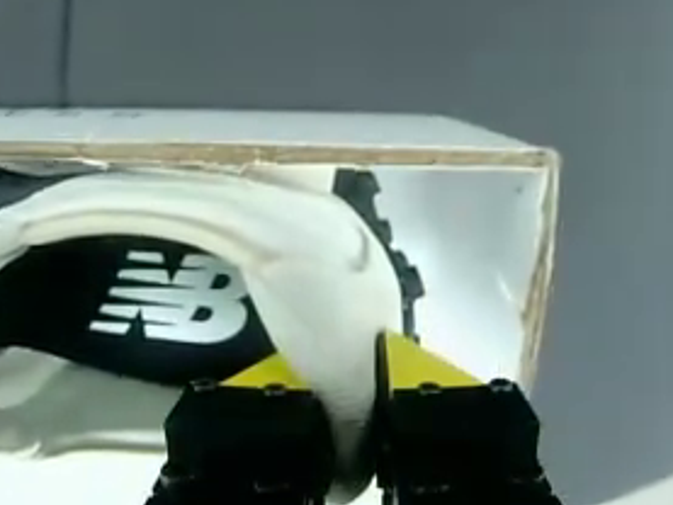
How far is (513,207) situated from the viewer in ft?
0.470

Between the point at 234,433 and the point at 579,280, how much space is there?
0.788ft

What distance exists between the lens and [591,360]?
293mm

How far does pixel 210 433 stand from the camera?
3.43 inches

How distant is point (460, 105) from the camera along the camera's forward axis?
23.0 cm

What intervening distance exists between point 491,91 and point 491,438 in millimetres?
188

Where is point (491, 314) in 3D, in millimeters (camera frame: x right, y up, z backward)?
(48, -21, -155)

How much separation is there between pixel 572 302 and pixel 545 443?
108 millimetres

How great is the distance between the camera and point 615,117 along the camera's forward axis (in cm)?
24.1

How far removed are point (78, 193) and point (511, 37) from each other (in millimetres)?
204

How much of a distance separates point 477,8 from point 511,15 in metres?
0.018

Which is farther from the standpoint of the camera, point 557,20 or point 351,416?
point 557,20

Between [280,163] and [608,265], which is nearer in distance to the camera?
[280,163]

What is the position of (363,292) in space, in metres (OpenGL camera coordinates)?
(0.006, -0.009, -0.115)

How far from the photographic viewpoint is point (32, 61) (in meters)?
0.202

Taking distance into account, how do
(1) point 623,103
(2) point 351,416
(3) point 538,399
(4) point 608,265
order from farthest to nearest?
(3) point 538,399 > (4) point 608,265 > (1) point 623,103 > (2) point 351,416

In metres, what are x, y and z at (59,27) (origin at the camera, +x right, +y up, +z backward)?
(-0.132, 0.098, -0.198)

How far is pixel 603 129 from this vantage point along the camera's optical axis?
0.796 feet

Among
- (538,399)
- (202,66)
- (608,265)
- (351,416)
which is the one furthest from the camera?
(538,399)

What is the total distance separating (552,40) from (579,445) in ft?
0.891

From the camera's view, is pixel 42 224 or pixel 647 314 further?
pixel 647 314

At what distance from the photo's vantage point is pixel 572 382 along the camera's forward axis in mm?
296

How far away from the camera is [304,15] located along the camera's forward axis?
209mm
